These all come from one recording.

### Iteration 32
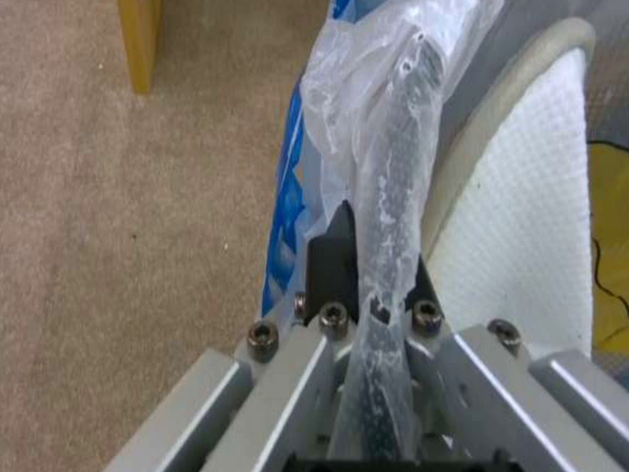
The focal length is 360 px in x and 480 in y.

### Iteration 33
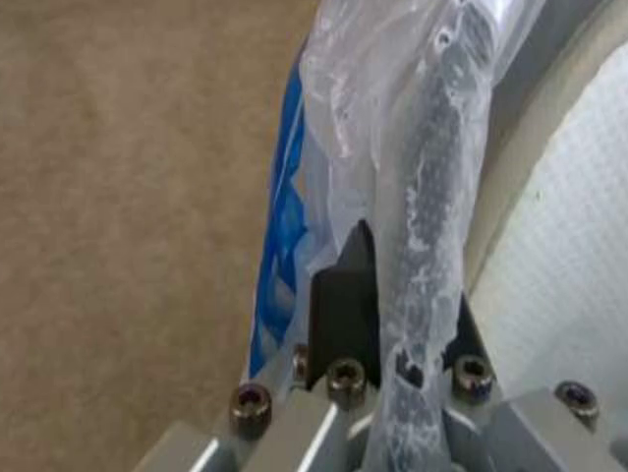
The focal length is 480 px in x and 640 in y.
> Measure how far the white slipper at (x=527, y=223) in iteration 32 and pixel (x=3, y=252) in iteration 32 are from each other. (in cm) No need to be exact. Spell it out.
fifty-one centimetres
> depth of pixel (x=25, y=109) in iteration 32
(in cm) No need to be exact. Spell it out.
forty-nine centimetres
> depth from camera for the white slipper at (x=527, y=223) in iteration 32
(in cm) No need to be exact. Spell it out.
fourteen centimetres
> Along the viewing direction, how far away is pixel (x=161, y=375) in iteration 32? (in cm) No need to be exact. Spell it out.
thirty-eight centimetres
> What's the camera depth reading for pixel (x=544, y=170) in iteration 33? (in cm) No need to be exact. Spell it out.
thirteen centimetres
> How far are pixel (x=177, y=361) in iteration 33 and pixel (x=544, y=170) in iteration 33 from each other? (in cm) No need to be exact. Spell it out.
thirty-four centimetres
